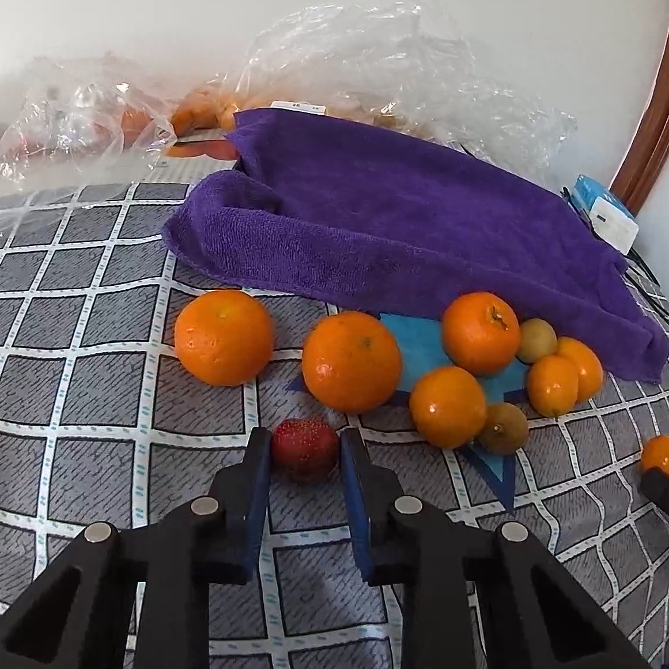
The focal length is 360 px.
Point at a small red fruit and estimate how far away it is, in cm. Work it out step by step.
Pixel: (304, 447)
Opposite edges: (303, 418), (307, 482)
Size in pixels = √((307 - 303)² + (482 - 418)²) = 64 px
Physical size ≈ 2.2 cm
Distance = focal length · physical size / size in pixels = 360 · 2.2 / 64 = 12.4 cm
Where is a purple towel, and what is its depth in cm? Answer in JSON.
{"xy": [396, 219], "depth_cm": 23.2}
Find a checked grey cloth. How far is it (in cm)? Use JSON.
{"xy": [22, 352], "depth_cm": 13.0}
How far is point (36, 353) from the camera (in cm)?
13.1
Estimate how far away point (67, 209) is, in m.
0.187
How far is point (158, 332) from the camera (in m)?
0.146
